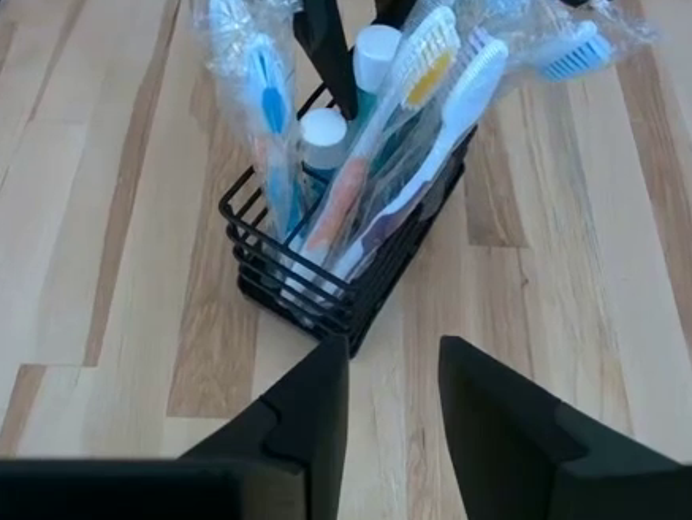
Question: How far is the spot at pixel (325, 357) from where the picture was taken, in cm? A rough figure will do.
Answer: 9 centimeters

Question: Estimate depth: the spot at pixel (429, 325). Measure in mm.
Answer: 311 millimeters

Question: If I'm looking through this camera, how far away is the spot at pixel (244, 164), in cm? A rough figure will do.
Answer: 36 centimeters

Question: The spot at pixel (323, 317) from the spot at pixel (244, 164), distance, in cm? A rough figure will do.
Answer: 14 centimeters

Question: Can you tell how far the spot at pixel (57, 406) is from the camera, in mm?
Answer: 281 millimeters

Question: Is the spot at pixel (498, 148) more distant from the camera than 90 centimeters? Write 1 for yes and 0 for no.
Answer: 0

